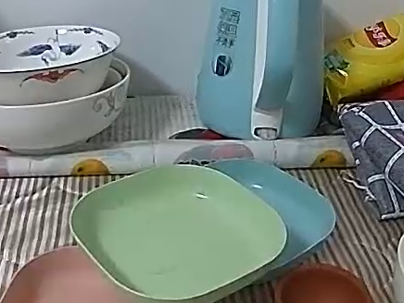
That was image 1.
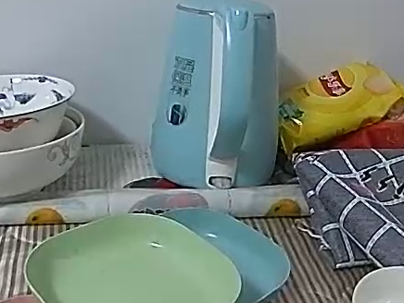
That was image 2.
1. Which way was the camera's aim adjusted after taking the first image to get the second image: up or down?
Up
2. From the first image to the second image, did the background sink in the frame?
Yes
